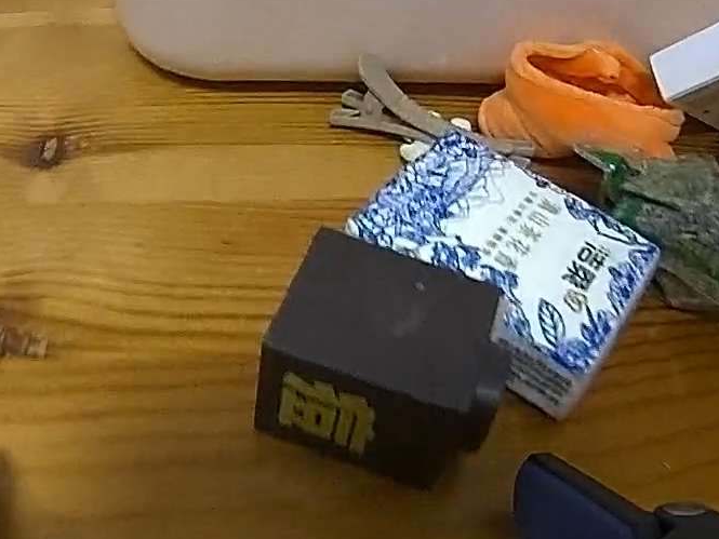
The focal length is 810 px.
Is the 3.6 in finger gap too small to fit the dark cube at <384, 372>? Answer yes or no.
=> no
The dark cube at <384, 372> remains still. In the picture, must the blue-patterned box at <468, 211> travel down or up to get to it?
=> down
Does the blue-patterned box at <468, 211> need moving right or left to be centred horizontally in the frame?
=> left
